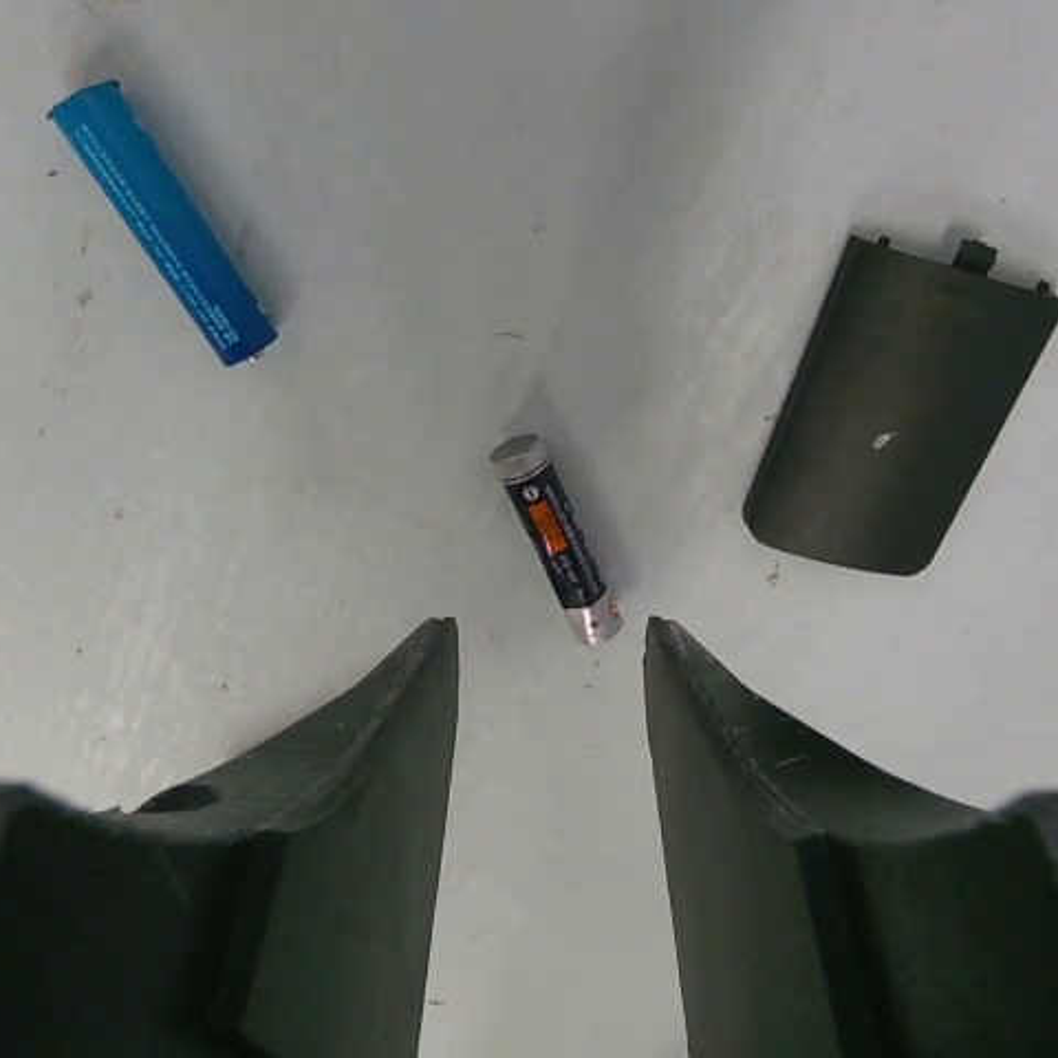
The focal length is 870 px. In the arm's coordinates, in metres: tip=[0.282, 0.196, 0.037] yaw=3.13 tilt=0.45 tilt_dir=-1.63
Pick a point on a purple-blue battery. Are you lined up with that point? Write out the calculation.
Purple-blue battery: at (98, 122)
Spot straight below the gripper: (548, 592)
Offset right in the picture ≈ -0.063 m
Offset up in the picture ≈ 0.081 m
Picture right, in the arm's axes = (cos(yaw), sin(yaw)) = (cos(3.13), sin(3.13)) = (-1.000, 0.012)
Picture up, in the arm's axes = (-sin(yaw), cos(yaw)) = (-0.012, -1.000)
Move = offset right * picture right + offset up * picture up = -0.063 * (-1.000, 0.012) + 0.081 * (-0.012, -1.000) = (0.062, -0.082) m
Goal = tip + move = (0.282, 0.196) + (0.062, -0.082) = (0.344, 0.114) m
Distance to move = sqrt(0.062^2 + (-0.082)^2) = 0.103 m
Lined up (within 0.02 m)? 0.103 >= 0.02, so no
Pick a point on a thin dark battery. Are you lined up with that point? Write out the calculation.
Thin dark battery: at (525, 468)
Spot straight below the gripper: (548, 592)
Offset right in the picture ≈ -0.003 m
Offset up in the picture ≈ 0.025 m
Picture right, in the arm's axes = (cos(yaw), sin(yaw)) = (cos(3.13), sin(3.13)) = (-1.000, 0.012)
Picture up, in the arm's axes = (-sin(yaw), cos(yaw)) = (-0.012, -1.000)
Move = offset right * picture right + offset up * picture up = -0.003 * (-1.000, 0.012) + 0.025 * (-0.012, -1.000) = (0.003, -0.025) m
Goal = tip + move = (0.282, 0.196) + (0.003, -0.025) = (0.285, 0.171) m
Distance to move = sqrt(0.003^2 + (-0.025)^2) = 0.025 m
Lined up (within 0.02 m)? 0.025 >= 0.02, so no
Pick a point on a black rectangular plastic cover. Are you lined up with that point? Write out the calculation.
Black rectangular plastic cover: at (922, 353)
Spot straight below the gripper: (548, 592)
Offset right in the picture ≈ 0.063 m
Offset up in the picture ≈ 0.045 m
Picture right, in the arm's axes = (cos(yaw), sin(yaw)) = (cos(3.13), sin(3.13)) = (-1.000, 0.012)
Picture up, in the arm's axes = (-sin(yaw), cos(yaw)) = (-0.012, -1.000)
Move = offset right * picture right + offset up * picture up = 0.063 * (-1.000, 0.012) + 0.045 * (-0.012, -1.000) = (-0.064, -0.044) m
Goal = tip + move = (0.282, 0.196) + (-0.064, -0.044) = (0.218, 0.152) m
Distance to move = sqrt((-0.064)^2 + (-0.044)^2) = 0.078 m
Lined up (within 0.02 m)? 0.078 >= 0.02, so no
